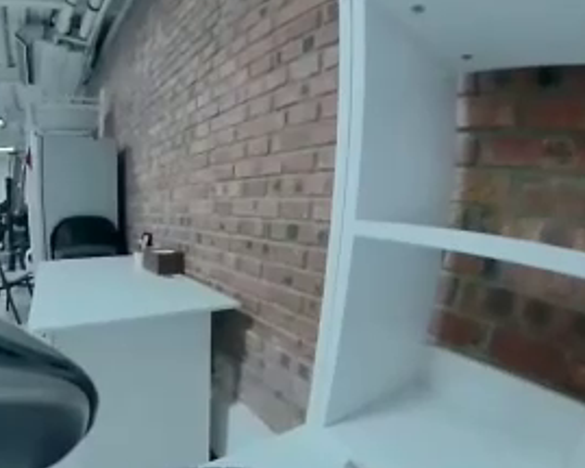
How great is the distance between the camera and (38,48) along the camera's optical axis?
8.043ft

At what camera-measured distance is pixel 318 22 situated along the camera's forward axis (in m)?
0.782

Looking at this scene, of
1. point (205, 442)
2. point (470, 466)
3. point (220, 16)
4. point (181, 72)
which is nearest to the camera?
point (470, 466)

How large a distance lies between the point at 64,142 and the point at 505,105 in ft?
7.249

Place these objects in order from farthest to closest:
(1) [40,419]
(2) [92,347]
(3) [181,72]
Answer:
(3) [181,72], (2) [92,347], (1) [40,419]

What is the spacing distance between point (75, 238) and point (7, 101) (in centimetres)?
322.8

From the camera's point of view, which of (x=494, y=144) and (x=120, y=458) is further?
(x=120, y=458)

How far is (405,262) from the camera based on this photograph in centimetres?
41.6

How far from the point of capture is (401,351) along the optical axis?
448mm

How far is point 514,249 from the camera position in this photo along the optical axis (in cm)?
22.7

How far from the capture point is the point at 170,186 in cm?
149.0

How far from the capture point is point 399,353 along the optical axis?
0.444 metres

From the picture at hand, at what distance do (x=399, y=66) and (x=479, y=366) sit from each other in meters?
0.406

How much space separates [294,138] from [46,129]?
2811mm

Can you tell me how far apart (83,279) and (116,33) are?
7.423 ft

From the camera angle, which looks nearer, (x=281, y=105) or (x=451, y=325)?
(x=451, y=325)

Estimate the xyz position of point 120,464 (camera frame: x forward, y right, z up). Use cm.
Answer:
(75.8, -52.2, -70.6)

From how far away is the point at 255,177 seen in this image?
983 millimetres

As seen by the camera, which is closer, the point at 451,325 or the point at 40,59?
the point at 451,325

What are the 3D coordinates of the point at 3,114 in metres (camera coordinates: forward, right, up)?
(3.283, -3.592, 1.784)

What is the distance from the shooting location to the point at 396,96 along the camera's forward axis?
368mm

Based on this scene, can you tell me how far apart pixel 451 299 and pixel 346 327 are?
0.969 feet

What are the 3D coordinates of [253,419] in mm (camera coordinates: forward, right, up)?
(958, -114, -603)
